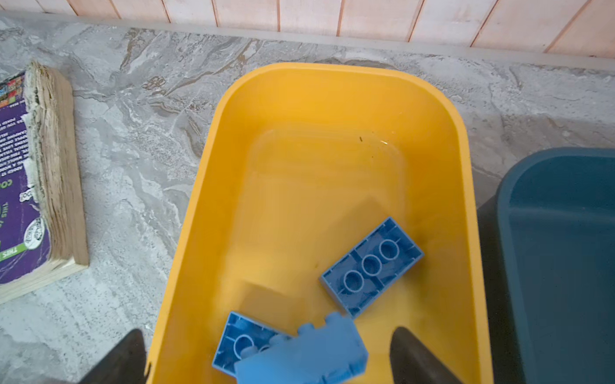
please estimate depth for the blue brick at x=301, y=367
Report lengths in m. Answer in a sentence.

Seen from the camera, the blue brick at x=301, y=367 lies at a depth of 0.157 m.

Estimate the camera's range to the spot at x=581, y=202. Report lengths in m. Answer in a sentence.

In this image, the depth of the spot at x=581, y=202 is roughly 0.237 m.

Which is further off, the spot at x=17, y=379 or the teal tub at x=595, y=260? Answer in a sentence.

Of the spot at x=17, y=379 and the teal tub at x=595, y=260, the more remote from the camera is the teal tub at x=595, y=260.

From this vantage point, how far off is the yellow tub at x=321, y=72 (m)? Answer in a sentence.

The yellow tub at x=321, y=72 sits 0.215 m from the camera.

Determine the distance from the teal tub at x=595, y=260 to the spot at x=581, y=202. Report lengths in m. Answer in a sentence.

The distance from the teal tub at x=595, y=260 to the spot at x=581, y=202 is 0.038 m.

